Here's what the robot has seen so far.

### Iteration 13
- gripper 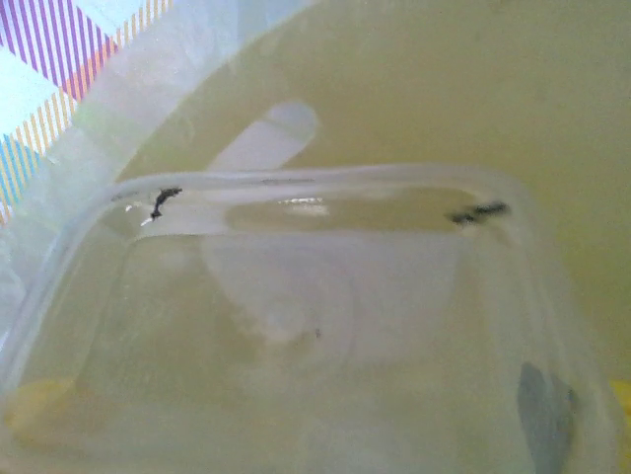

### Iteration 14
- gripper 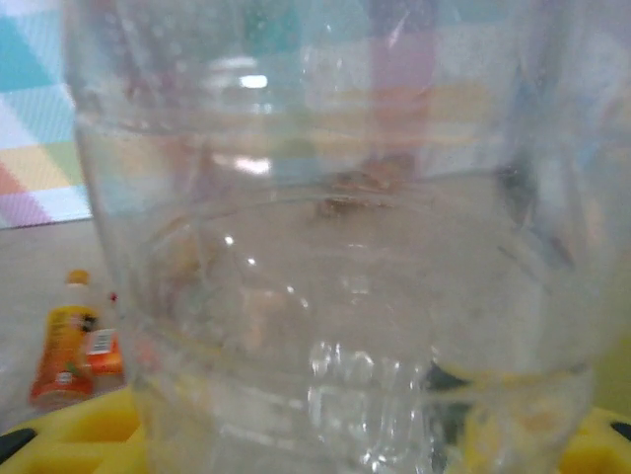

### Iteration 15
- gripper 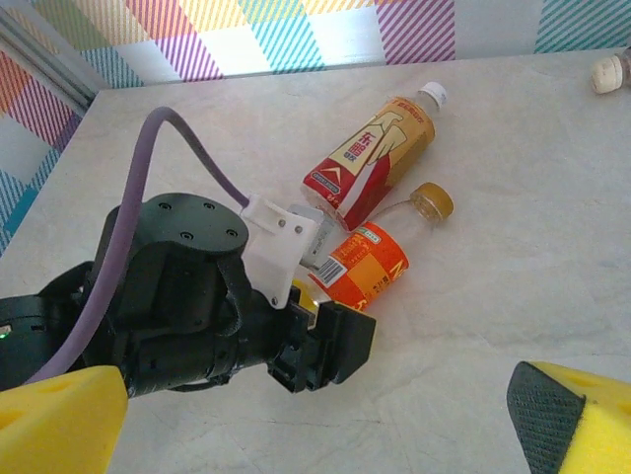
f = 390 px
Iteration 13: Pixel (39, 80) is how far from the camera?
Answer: Approximately 45.6 cm.
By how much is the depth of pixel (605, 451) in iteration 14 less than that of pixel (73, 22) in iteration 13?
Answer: 38.3 cm.
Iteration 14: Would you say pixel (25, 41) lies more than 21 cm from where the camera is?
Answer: Yes.
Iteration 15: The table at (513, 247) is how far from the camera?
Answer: Approximately 35.6 cm.
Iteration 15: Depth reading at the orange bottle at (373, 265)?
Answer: Approximately 33.6 cm.
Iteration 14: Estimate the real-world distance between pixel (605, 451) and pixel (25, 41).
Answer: Approximately 66.7 cm.
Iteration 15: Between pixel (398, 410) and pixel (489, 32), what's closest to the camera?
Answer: Pixel (398, 410).
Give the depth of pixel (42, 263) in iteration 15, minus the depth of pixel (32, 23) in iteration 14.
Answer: 8.5 cm.
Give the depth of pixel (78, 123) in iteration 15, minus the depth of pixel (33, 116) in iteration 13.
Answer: 29.8 cm.
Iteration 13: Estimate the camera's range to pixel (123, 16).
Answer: Approximately 46.4 cm.
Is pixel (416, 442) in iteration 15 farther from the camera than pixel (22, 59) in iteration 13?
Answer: No.
